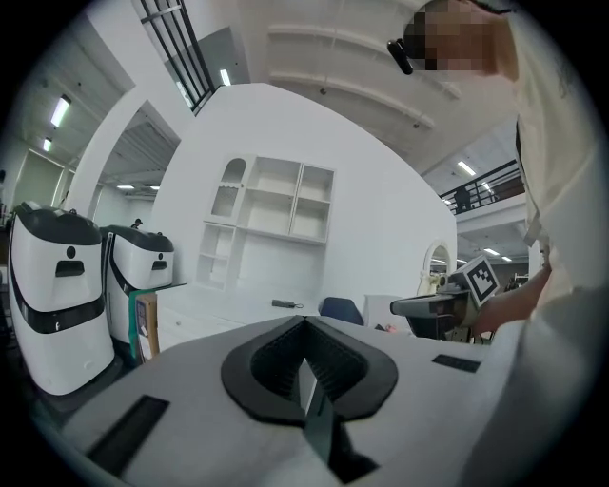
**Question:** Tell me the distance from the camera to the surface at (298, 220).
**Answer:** 1.32 metres

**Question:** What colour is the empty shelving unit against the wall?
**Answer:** The shelving unit is white.

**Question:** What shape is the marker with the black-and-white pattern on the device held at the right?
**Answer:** The marker is square.

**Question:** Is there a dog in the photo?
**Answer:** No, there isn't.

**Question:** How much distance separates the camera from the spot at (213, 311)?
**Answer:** 0.64 metres

